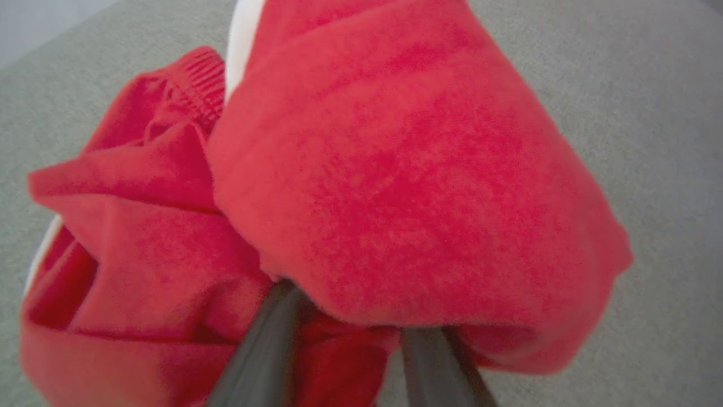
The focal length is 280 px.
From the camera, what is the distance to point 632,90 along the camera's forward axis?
0.595ft

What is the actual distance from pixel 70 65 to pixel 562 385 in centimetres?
29.1

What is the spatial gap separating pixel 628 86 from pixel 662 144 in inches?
1.94

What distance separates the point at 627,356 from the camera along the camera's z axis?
4.56 inches

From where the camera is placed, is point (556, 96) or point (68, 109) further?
point (556, 96)

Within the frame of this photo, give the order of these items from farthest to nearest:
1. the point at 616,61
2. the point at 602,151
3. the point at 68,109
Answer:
1. the point at 616,61
2. the point at 602,151
3. the point at 68,109

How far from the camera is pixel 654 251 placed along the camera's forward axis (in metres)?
0.14

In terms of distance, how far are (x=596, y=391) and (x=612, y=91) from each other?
0.19 metres

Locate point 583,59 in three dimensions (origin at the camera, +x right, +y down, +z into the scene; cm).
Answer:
(16.0, -11.3, 19.0)

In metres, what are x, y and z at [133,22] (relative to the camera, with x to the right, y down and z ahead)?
(-0.142, -0.120, 0.162)

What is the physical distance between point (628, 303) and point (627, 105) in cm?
13.5

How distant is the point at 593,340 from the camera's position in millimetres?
116

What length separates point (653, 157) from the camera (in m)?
0.16

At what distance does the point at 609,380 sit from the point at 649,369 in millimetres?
23

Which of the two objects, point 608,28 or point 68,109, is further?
point 608,28

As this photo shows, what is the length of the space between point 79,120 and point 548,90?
0.864ft

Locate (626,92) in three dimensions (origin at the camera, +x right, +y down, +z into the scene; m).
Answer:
(0.182, -0.085, 0.180)

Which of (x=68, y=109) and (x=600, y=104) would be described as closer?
(x=68, y=109)

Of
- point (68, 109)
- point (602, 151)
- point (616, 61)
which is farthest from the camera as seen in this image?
point (616, 61)

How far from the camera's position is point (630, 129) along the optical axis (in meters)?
0.17

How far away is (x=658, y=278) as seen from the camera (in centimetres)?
13.0

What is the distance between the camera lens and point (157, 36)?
0.512ft

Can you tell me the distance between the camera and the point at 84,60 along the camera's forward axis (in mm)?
145
